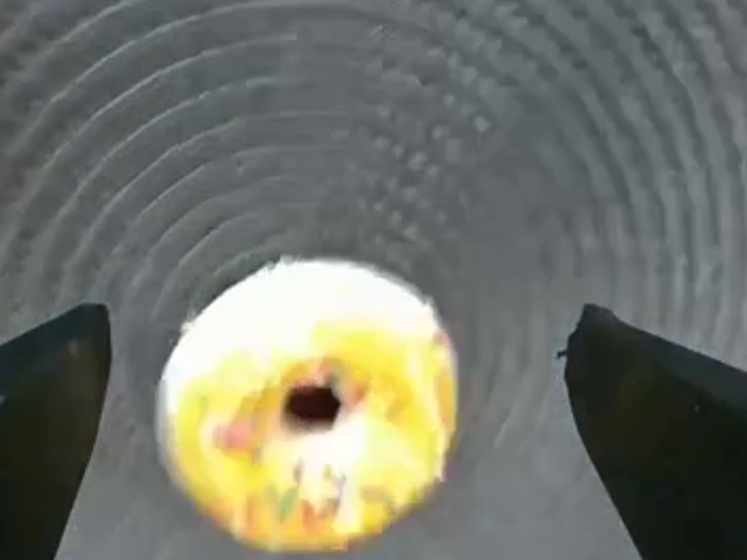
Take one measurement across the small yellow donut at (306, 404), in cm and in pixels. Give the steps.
Physical size ≈ 4.3 cm
Edges: (160, 406), (455, 406)
Size in pixels = 455 - 160 = 295 px
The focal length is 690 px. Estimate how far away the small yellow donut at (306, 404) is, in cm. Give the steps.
Depth = focal length × physical size / size in pixels = 690 × 4.3 / 295 = 10.1 cm
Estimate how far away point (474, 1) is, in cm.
11.0
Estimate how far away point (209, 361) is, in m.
0.097
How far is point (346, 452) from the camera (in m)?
0.100
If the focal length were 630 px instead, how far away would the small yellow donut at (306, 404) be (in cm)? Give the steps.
Depth = focal length × physical size / size in pixels = 630 × 4.3 / 295 = 9.2 cm
